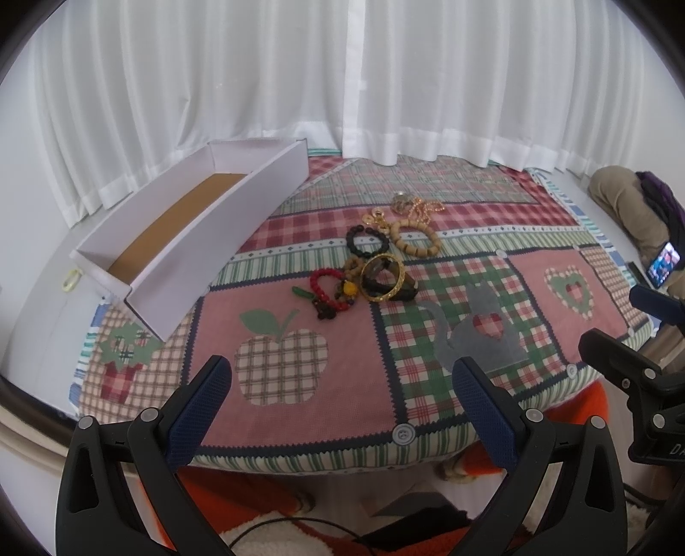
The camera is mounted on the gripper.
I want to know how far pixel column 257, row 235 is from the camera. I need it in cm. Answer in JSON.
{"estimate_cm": 44.9}
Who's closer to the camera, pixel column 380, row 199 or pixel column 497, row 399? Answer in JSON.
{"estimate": "pixel column 497, row 399"}
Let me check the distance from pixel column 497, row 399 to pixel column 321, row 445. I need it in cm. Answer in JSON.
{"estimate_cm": 20.6}
